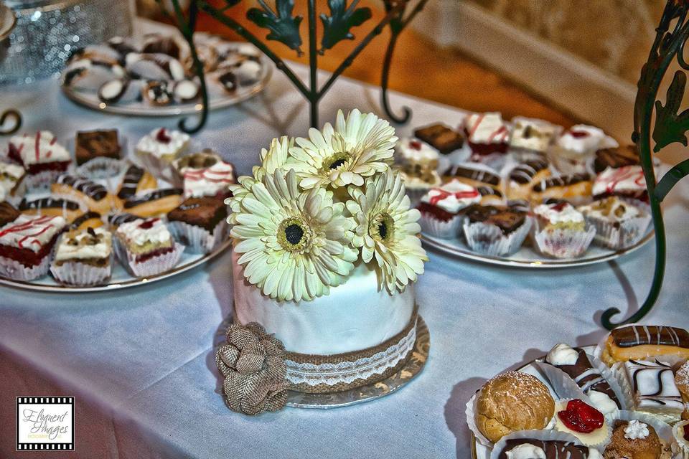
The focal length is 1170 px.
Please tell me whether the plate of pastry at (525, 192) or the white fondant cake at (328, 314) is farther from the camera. the plate of pastry
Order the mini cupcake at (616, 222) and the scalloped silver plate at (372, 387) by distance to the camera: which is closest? the scalloped silver plate
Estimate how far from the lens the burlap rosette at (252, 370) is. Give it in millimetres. 994 mm or so.
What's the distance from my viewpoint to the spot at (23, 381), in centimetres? About 111.9 cm.
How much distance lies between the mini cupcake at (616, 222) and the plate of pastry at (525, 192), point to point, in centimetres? Somewhere around 16.2 cm.
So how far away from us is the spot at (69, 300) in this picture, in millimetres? It's about 1186 mm away.
